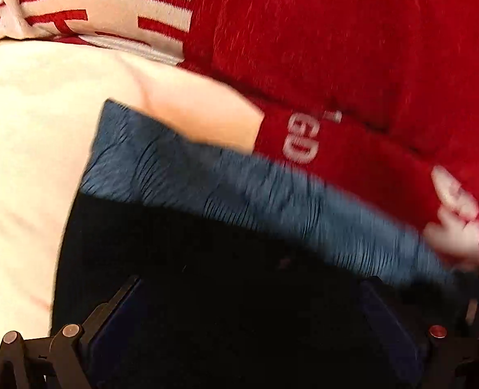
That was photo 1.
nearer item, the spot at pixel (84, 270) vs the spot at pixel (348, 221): The spot at pixel (84, 270).
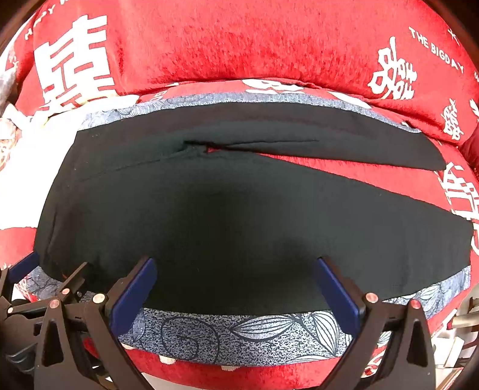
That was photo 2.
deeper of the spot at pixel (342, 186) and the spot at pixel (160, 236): The spot at pixel (342, 186).
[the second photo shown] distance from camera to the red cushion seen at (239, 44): 27.6 centimetres.
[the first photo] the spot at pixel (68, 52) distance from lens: 21.0 centimetres.
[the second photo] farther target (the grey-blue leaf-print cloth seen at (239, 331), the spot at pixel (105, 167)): The spot at pixel (105, 167).
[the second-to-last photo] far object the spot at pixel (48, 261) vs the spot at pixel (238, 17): The spot at pixel (238, 17).
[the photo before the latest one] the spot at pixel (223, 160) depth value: 18.7 centimetres.
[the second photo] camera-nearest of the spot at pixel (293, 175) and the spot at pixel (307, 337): The spot at pixel (307, 337).
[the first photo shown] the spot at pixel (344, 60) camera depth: 20.6 centimetres.
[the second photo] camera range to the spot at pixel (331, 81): 32.7 centimetres.
